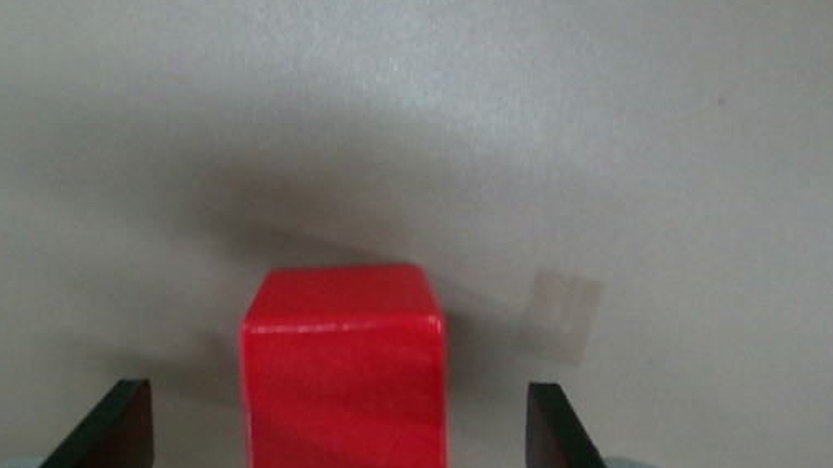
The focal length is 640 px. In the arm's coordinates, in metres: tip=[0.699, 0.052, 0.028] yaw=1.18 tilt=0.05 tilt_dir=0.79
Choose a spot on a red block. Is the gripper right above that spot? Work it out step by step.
Red block: pixel (340, 342)
Going straight down, the gripper lands at: (341, 397)
Offset right in the picture: about 0.001 m
Offset up in the picture: about 0.021 m
Picture right, in the arm's axes = (cos(yaw), sin(yaw)) = (cos(1.18), sin(1.18)) = (0.381, 0.925)
Picture up, in the arm's axes = (-sin(yaw), cos(yaw)) = (-0.925, 0.381)
Move = offset right * picture right + offset up * picture up = 0.001 * (0.381, 0.925) + 0.021 * (-0.925, 0.381) = (-0.019, 0.009) m
Goal = tip + move = (0.699, 0.052) + (-0.019, 0.009) = (0.680, 0.061) m
Distance to move = sqrt((-0.019)^2 + 0.009^2) = 0.021 m
Lined up (within 0.02 m)? 0.021 >= 0.02, so no
